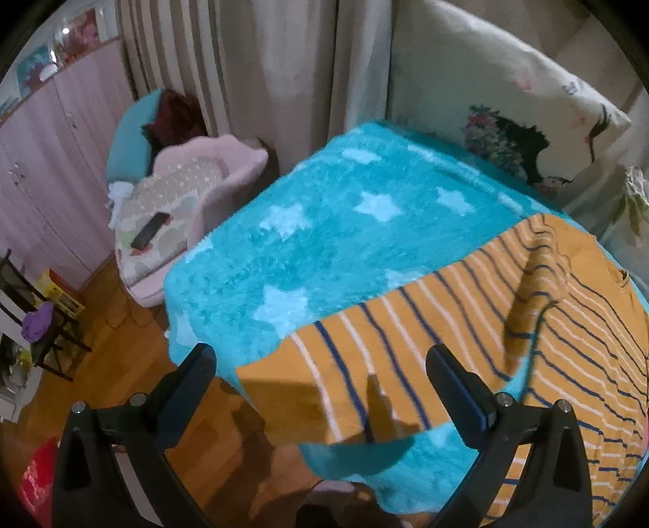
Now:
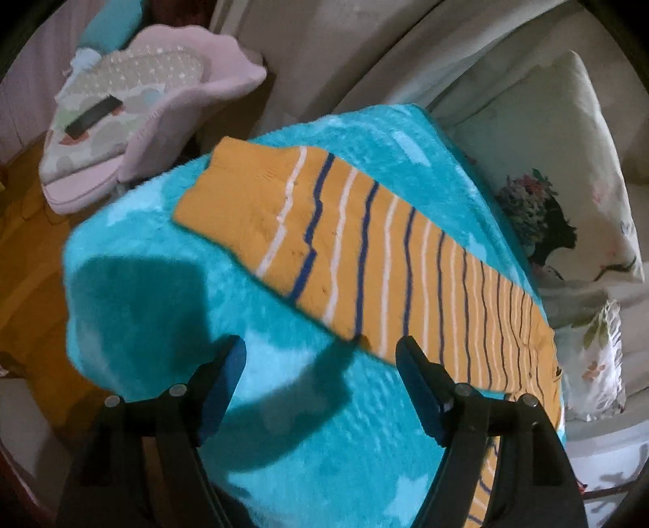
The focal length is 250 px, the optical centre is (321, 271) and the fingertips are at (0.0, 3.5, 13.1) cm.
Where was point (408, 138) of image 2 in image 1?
[356, 149]
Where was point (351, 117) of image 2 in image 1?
[312, 157]
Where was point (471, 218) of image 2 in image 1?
[437, 176]
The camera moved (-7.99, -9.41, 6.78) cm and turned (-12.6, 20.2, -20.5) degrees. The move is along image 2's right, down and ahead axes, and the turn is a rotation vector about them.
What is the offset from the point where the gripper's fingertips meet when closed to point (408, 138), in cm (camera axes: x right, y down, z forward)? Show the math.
In image 1: (356, 149)
Lens distortion: noticeable, but triangulation still works here
With the camera's turn undone = (356, 149) rotated by (12.6, -20.2, 20.5) degrees = (324, 83)
Shift in x = 324 - 408 = -84 px
Pixels from centre = 324 - 321 = 3 px
Depth = (focal length × move right - pixels from centre × move ahead) / shift = (250 × (-7.99) - 3 × 6.78) / (-84) = (-1997.5 - 20.34) / (-84) = -2017.84 / (-84) = 24.0 cm
Right of the camera ≈ 9.8 cm
Down from the camera ≈ -15.0 cm
Offset = (right, down, depth) - fingertips = (9.8, -15.0, 24.0) - (0.0, 3.5, 13.1) = (9.8, -18.5, 10.9) cm
Between the fingers? no
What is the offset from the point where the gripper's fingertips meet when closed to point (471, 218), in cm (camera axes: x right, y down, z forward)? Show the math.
In image 1: (437, 176)
Lens distortion: noticeable, but triangulation still works here
With the camera's turn undone = (437, 176) rotated by (12.6, -20.2, 20.5) degrees = (382, 155)
Shift in x = 382 - 471 = -89 px
Pixels from centre = 382 - 321 = 61 px
Depth = (focal length × move right - pixels from centre × move ahead) / shift = (250 × (-7.99) - 61 × 6.78) / (-89) = (-1997.5 - 413.58) / (-89) = -2411.08 / (-89) = 27.1 cm
Right of the camera ≈ 19.1 cm
Down from the camera ≈ -6.7 cm
Offset = (right, down, depth) - fingertips = (19.1, -6.7, 27.1) - (0.0, 3.5, 13.1) = (19.1, -10.2, 14.0) cm
Between the fingers? no
